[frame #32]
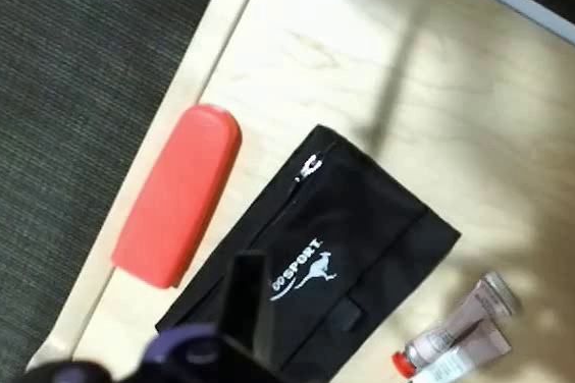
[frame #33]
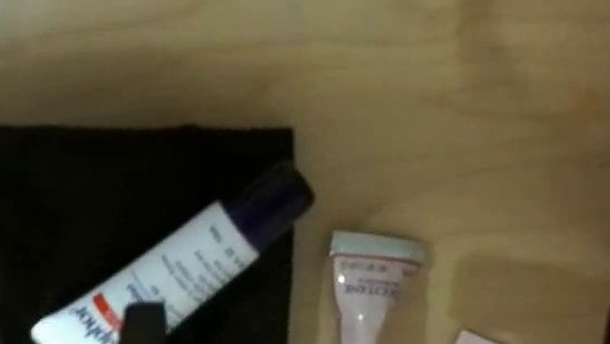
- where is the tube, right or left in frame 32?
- right
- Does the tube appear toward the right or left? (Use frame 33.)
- left
